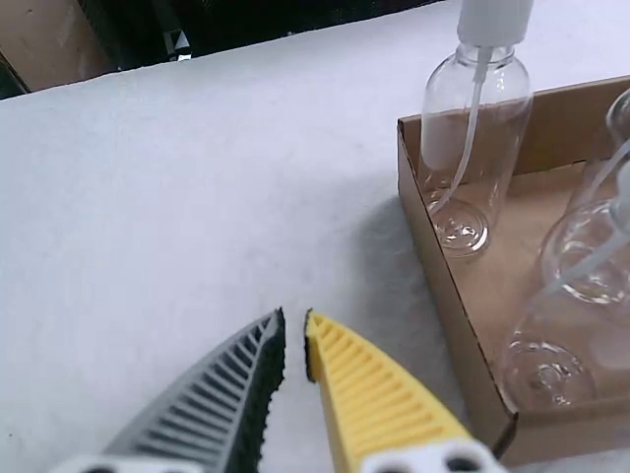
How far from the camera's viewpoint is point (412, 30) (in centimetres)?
36.4

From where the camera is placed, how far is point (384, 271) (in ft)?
0.748

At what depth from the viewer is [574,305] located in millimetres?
196

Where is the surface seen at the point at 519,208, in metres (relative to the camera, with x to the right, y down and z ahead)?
(0.108, -0.016, 0.237)

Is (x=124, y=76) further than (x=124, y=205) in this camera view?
Yes

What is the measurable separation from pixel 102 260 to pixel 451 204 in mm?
201

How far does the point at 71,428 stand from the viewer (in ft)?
0.673

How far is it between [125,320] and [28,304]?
0.066 m

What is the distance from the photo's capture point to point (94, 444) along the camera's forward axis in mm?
199

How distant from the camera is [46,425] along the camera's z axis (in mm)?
208

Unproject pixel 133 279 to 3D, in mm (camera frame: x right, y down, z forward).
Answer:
(-104, 23, 253)

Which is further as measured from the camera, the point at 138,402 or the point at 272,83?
the point at 272,83

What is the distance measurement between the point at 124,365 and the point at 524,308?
0.192 metres

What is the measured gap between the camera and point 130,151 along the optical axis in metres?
0.330

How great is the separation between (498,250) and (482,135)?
0.233ft

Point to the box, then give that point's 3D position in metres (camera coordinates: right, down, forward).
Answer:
[442, 256], at (0.049, 0.007, 0.171)

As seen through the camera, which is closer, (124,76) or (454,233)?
(454,233)

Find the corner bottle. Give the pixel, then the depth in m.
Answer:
(473, 127), 0.173 m

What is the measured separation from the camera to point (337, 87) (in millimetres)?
335
